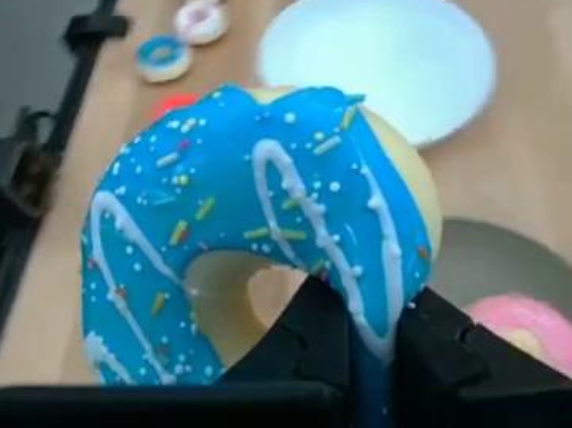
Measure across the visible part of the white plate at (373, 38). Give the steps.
Physical size: about 19.1 cm
Edge pixels: (283, 12), (489, 95)
Size in the image = sqrt((489 - 283)^2 + (95 - 12)^2) = 222 px
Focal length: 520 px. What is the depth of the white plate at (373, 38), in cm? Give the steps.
Distance from the camera = focal length * physical size / size in the image = 520 * 19.1 / 222 = 44.7 cm
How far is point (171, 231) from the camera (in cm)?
9.7
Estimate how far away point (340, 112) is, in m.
0.087
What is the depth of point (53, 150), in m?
0.410
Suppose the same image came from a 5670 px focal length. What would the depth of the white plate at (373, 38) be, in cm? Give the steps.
Distance from the camera = focal length * physical size / size in the image = 5670 * 19.1 / 222 = 487.8 cm
